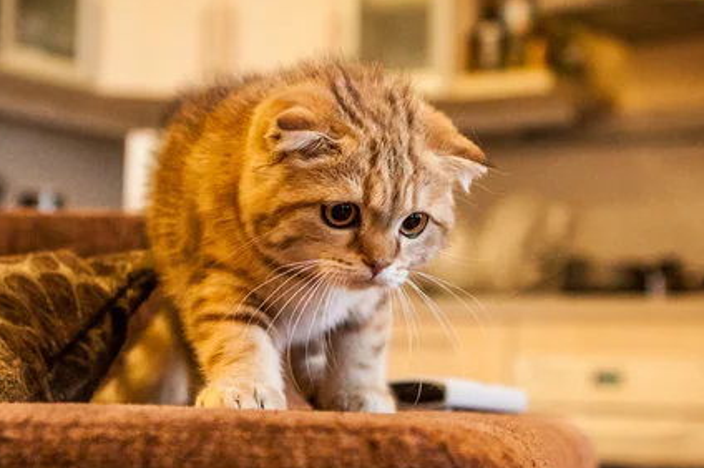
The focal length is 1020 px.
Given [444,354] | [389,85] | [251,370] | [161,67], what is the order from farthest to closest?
[161,67] → [444,354] → [389,85] → [251,370]

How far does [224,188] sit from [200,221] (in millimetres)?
44

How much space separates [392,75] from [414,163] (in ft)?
0.66

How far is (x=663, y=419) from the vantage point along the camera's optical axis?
8.37 ft

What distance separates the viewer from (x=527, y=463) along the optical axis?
61 centimetres

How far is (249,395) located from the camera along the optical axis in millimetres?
851

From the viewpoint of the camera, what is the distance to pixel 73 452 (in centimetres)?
58

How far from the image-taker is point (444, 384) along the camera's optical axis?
1001mm

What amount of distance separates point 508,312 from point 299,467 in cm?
224

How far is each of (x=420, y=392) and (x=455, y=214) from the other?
0.19 m

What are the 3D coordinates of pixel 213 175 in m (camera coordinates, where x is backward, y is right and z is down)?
(-1.01, -0.14, -0.06)

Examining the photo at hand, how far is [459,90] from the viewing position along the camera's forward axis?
3.09 meters

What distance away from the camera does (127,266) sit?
3.44 feet

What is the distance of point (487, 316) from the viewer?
2733 millimetres

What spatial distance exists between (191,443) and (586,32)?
9.11 feet

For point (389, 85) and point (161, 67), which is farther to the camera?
point (161, 67)

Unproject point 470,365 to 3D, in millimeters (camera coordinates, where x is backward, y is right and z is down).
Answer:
(-2758, 321, 357)

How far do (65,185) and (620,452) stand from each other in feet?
6.86

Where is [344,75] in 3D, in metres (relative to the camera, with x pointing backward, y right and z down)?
(-1.06, -0.01, -0.16)

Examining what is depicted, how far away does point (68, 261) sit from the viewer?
1.00m

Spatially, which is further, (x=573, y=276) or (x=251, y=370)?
(x=573, y=276)

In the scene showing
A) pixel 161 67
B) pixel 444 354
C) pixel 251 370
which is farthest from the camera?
pixel 161 67

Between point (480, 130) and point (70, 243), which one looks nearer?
point (70, 243)
